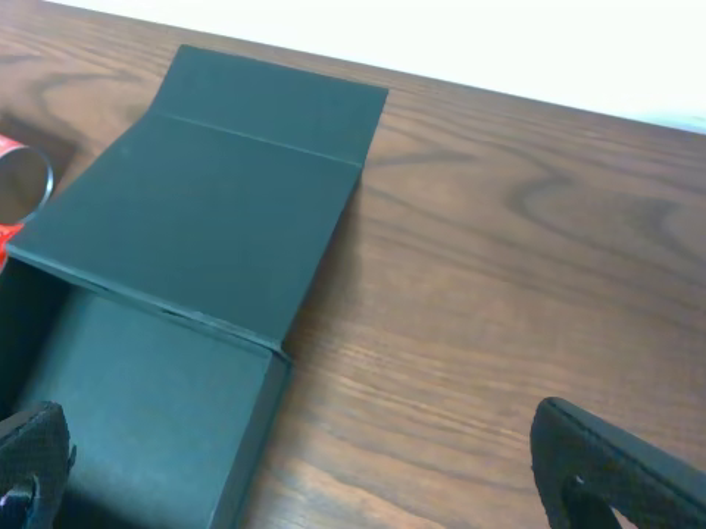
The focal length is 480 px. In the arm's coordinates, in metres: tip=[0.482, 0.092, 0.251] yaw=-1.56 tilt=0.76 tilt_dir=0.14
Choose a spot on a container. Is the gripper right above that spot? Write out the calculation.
Container: pixel (144, 390)
Going straight down, the gripper lands at: (337, 427)
Gap right in the picture: about -0.144 m
Gap up in the picture: about 0.026 m
Picture right, in the arm's axes = (cos(yaw), sin(yaw)) = (cos(-1.56), sin(-1.56)) = (0.011, -1.000)
Picture up, in the arm's axes = (-sin(yaw), cos(yaw)) = (1.000, 0.011)
Move = gap right * picture right + gap up * picture up = -0.144 * (0.011, -1.000) + 0.026 * (1.000, 0.011) = (0.024, 0.144) m
Goal = tip + move = (0.482, 0.092) + (0.024, 0.144) = (0.506, 0.236) m
Length of the move = sqrt(0.024^2 + 0.144^2) = 0.146 m
Lined up (within 0.02 m)? 0.146 >= 0.02, so no
